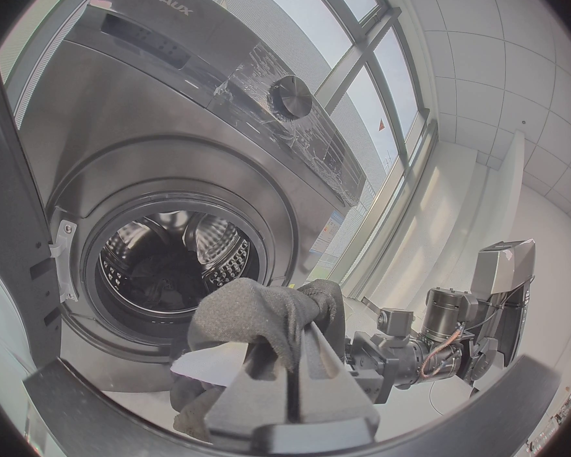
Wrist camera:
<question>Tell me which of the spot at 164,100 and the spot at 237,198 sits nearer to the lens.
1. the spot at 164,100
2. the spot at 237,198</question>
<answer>1</answer>
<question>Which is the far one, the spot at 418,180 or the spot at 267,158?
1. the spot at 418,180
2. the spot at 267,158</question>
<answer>1</answer>
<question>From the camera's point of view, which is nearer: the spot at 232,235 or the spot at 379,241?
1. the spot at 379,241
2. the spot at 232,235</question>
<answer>2</answer>
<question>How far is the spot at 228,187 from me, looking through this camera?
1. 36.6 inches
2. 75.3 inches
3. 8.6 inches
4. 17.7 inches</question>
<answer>3</answer>
